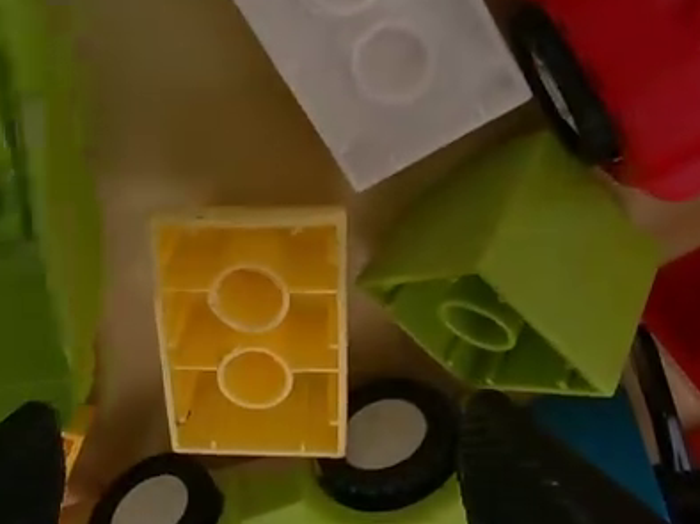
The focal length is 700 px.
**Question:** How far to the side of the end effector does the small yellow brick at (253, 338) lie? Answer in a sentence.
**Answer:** It comes to 0.2 centimeters left.

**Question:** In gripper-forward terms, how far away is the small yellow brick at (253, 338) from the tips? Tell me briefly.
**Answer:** About 2.8 centimeters.

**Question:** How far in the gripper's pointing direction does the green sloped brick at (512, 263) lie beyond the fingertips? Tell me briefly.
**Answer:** 2.0 centimeters along the approach axis.

